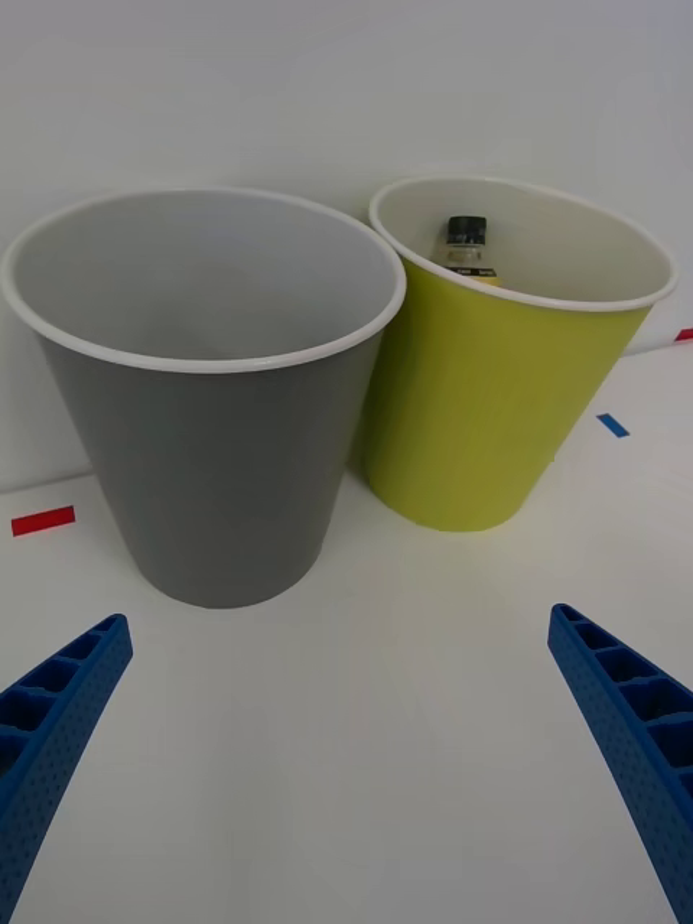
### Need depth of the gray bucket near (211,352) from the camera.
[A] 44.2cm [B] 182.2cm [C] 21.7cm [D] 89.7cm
[A]

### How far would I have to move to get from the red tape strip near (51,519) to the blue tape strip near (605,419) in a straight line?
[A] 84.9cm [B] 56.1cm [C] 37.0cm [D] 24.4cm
[B]

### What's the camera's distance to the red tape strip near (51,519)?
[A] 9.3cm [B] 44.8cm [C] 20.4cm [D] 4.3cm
[B]

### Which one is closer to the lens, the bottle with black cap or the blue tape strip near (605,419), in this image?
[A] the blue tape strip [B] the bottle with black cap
[B]

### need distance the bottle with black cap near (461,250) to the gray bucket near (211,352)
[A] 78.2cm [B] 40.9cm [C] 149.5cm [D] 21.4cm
[D]

